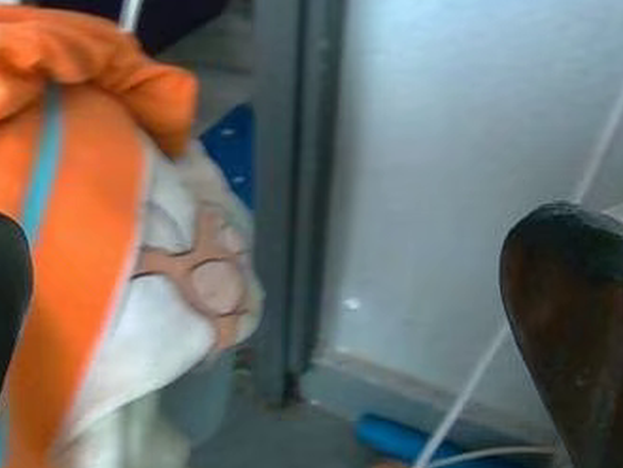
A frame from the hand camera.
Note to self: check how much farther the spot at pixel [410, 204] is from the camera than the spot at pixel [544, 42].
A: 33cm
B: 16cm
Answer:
B: 16cm
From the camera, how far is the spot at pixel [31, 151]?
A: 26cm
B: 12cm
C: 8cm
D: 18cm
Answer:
A: 26cm
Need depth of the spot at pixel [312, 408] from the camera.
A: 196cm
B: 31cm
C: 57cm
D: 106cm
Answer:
D: 106cm
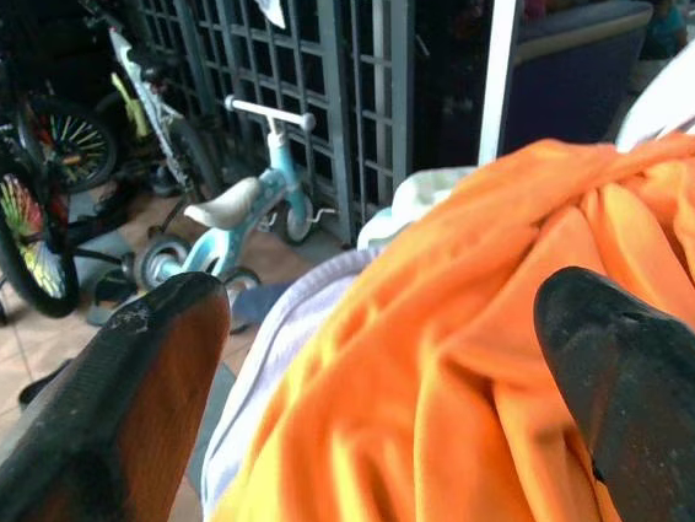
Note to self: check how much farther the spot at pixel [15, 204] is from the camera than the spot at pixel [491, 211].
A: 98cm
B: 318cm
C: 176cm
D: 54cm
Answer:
A: 98cm
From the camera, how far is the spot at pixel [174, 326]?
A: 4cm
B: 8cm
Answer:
B: 8cm
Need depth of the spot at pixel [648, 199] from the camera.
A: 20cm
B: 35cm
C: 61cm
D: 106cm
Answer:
A: 20cm
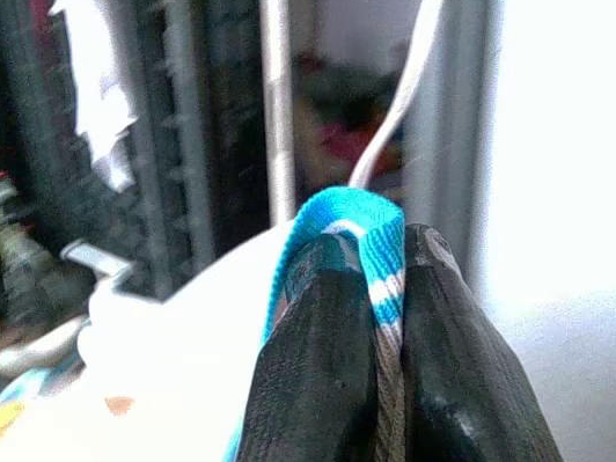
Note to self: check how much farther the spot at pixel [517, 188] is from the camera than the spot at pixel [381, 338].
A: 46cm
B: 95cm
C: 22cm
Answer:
A: 46cm
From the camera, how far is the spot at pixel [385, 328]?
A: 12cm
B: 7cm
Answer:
B: 7cm
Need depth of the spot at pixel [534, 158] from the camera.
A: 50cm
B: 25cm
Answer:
A: 50cm
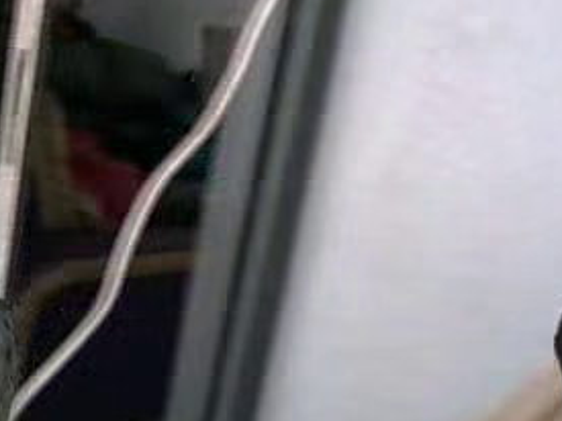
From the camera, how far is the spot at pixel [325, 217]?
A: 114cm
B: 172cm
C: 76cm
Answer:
C: 76cm
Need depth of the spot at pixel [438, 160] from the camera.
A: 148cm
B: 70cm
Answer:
B: 70cm
